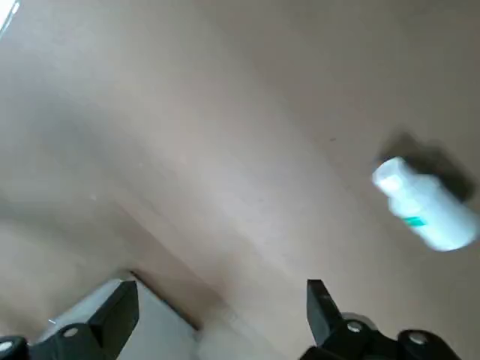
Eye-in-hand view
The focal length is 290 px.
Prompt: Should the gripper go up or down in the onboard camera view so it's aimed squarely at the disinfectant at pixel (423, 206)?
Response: up

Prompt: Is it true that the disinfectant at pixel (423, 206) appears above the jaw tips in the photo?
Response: Yes.

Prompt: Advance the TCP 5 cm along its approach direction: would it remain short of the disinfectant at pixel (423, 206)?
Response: Yes.

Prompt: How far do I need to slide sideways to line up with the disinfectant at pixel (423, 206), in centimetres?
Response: 17.1 right

